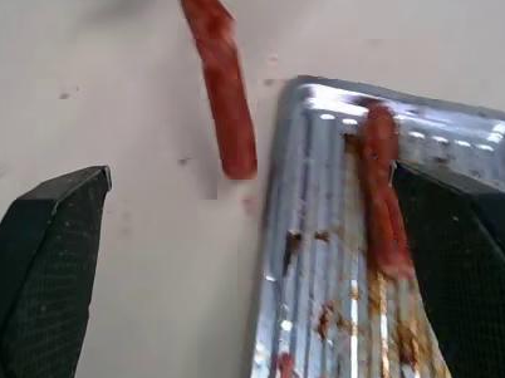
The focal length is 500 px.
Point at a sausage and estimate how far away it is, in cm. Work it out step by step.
Location: (210, 23)
Opposite edges: (205, 84), (241, 75)
Span in pixels = √((241 − 205)² + (84 − 75)²) = 37 px
Actual span ≈ 1.7 cm
Distance = focal length × actual span ÷ span in pixels = 500 × 1.7 ÷ 37 = 23.0 cm
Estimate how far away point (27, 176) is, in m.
0.24
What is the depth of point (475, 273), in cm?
7.0
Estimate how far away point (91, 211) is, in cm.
8.9
